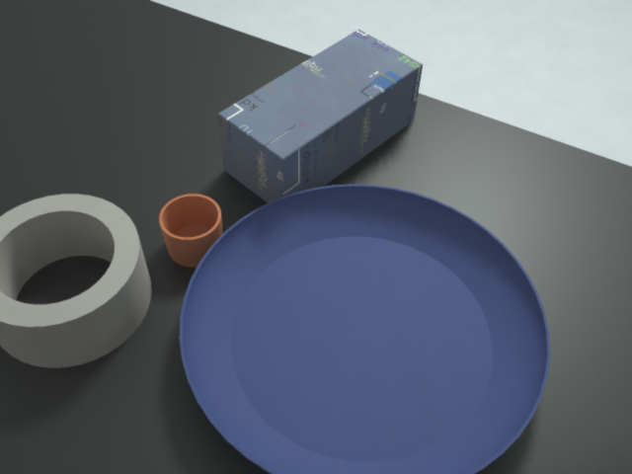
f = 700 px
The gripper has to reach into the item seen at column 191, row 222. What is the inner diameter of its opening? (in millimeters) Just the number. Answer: 39
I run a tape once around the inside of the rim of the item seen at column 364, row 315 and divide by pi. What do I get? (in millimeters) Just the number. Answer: 228
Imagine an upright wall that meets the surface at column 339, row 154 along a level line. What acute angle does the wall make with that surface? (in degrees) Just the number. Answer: 0
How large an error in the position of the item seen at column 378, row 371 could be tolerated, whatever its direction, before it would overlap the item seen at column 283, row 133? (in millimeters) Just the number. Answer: 5
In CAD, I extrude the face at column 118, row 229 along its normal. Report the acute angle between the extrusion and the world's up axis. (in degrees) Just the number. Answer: 1
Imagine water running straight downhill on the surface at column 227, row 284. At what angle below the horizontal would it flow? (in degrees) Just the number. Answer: 29
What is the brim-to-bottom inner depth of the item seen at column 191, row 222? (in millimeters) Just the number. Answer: 29
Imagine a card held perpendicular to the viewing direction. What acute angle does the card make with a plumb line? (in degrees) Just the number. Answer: 50
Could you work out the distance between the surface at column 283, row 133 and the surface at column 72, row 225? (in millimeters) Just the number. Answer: 160
